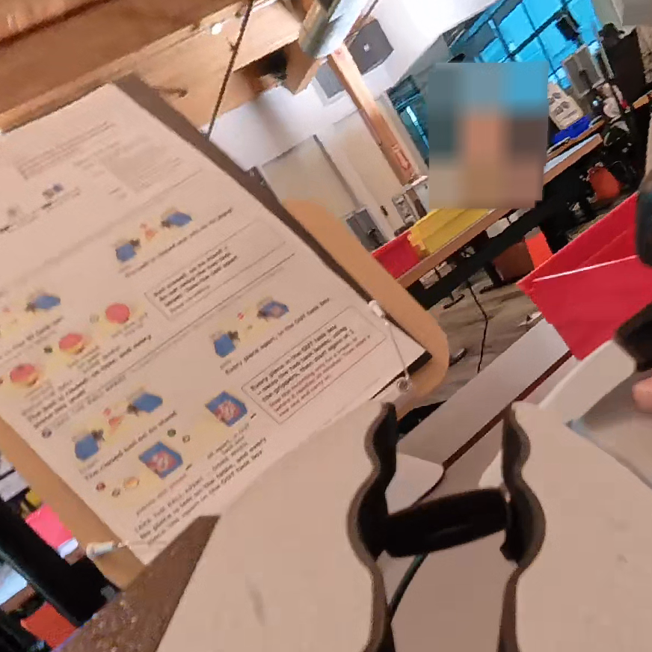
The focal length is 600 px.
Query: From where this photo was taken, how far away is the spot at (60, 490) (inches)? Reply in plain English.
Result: Roughly 18.9 inches.
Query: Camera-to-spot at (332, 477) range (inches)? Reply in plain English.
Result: Maybe 3.9 inches.
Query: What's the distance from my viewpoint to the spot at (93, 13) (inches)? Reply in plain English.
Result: I'd estimate 225.9 inches.
